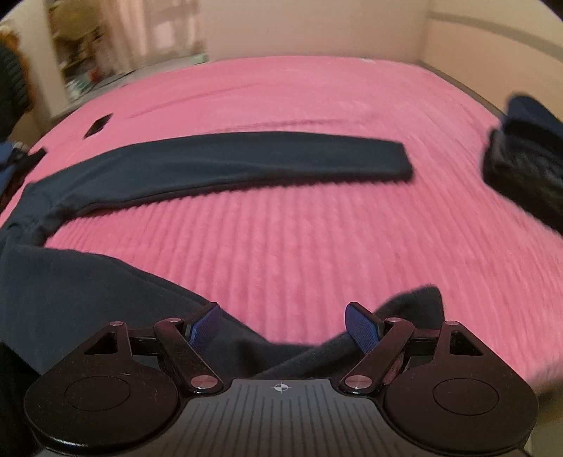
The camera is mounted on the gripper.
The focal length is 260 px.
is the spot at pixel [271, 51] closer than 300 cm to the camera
yes
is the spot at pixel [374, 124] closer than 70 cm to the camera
yes
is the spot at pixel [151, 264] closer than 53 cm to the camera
yes
